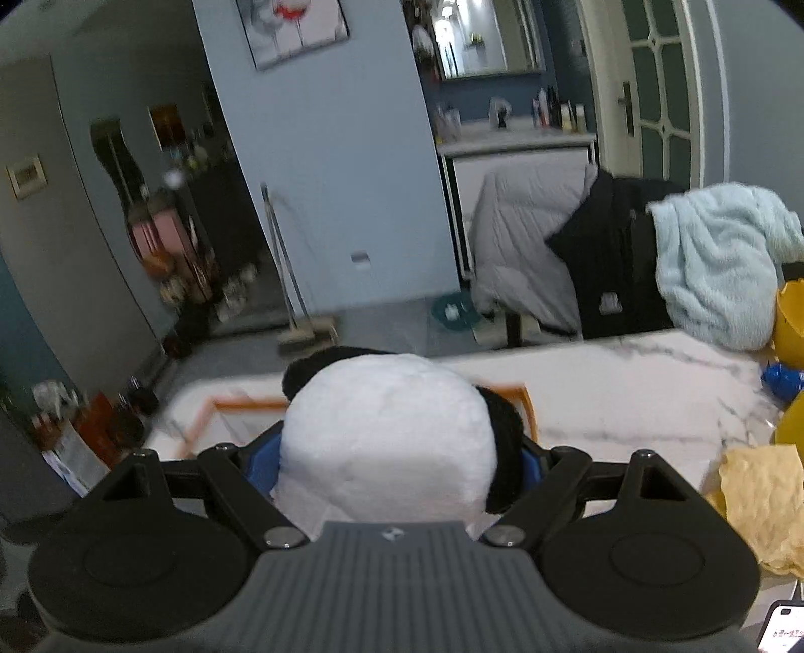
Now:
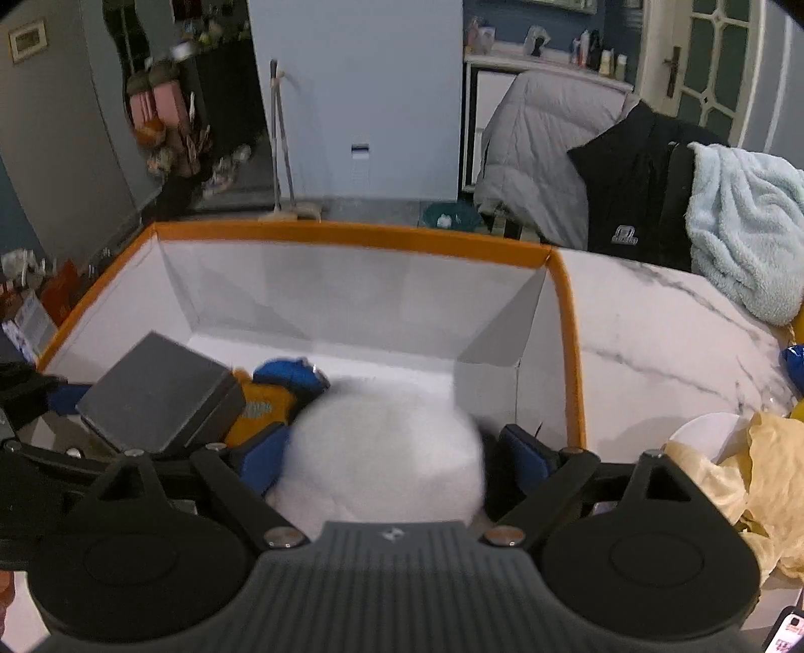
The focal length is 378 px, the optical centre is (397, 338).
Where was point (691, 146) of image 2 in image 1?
[648, 210]
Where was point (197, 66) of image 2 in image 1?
[191, 191]
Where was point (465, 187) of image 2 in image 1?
[464, 274]
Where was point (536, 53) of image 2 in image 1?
[502, 124]
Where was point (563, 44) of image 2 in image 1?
[524, 108]
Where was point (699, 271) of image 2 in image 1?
[677, 324]
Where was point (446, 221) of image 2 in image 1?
[453, 311]
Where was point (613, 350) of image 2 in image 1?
[598, 430]
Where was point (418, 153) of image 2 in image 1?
[415, 252]
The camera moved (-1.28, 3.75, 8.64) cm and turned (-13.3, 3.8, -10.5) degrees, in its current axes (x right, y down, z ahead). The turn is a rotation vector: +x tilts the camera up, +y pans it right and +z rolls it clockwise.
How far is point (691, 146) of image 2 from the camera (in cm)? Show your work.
In image 1: (648, 210)
Lens distortion: too large to triangulate
Depth ~ 34.5 cm
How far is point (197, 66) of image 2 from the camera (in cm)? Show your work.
In image 1: (191, 191)
Lens distortion: too large to triangulate
Depth ~ 177.9 cm
